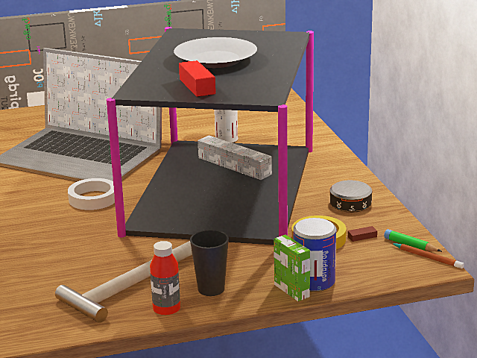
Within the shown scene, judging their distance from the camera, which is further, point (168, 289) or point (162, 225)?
point (162, 225)

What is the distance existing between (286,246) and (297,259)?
1.27 inches

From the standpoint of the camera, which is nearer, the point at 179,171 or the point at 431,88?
the point at 179,171

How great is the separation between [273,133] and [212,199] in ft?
1.290

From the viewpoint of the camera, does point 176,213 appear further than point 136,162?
No

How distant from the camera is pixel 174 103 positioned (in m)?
1.819

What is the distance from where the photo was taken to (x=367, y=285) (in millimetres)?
1768

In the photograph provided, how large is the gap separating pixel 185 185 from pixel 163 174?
0.255 feet

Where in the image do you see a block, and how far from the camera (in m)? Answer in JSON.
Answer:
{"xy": [362, 233], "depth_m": 1.913}

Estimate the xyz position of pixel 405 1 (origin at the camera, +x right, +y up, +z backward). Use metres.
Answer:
(0.423, 0.449, -2.553)

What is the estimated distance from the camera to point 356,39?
516.4 centimetres

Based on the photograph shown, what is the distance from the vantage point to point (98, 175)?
218.1 cm

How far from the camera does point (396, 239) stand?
189.7 cm

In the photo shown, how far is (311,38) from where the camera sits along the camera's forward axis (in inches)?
85.96

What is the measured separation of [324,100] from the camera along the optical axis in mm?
4379

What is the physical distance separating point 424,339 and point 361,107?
68.50 inches

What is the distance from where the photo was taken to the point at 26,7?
231.12 inches

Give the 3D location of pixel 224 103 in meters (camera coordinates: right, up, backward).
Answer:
(-0.025, 0.135, -1.806)
